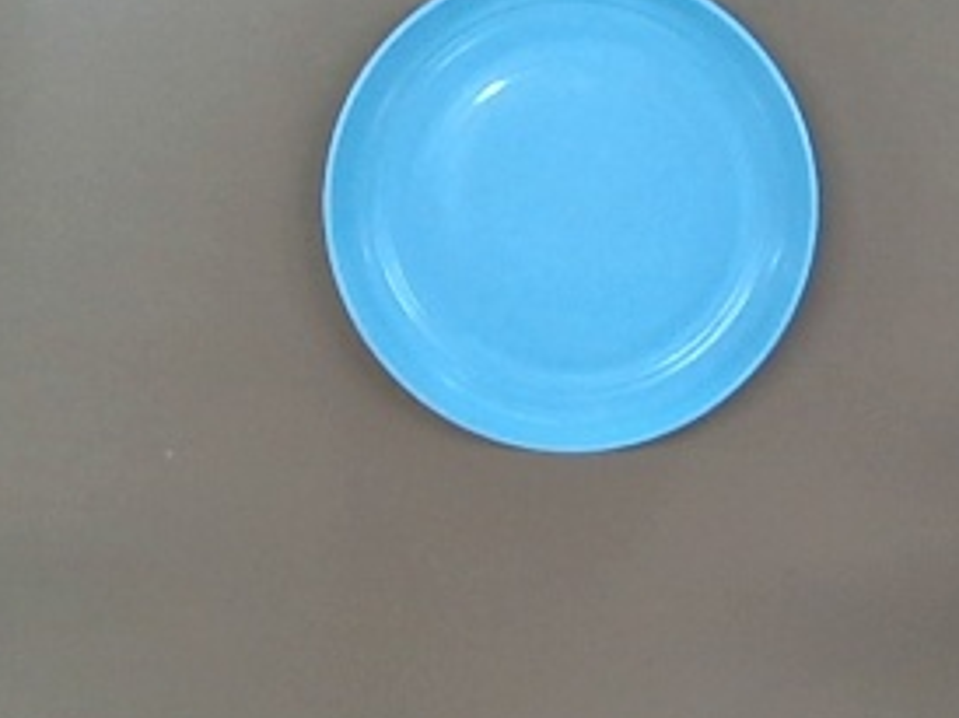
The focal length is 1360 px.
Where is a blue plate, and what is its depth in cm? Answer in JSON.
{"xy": [572, 180], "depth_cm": 56.4}
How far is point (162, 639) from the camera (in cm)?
61.6
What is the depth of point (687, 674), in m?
0.613
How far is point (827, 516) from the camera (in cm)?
59.5
